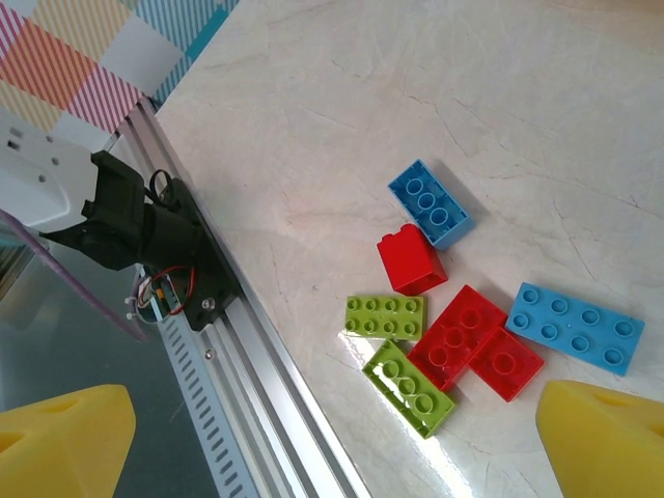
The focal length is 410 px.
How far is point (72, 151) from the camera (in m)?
0.316
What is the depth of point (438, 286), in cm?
29.8
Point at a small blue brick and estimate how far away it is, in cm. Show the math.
Pixel: (593, 334)
Edge pixels: (564, 352), (584, 302)
Size in the image = √((584 − 564)² + (352 − 302)²) = 54 px
True size ≈ 3.1 cm
Depth = focal length × true size ÷ size in the image = 410 × 3.1 ÷ 54 = 23.5 cm
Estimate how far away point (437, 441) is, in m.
0.270
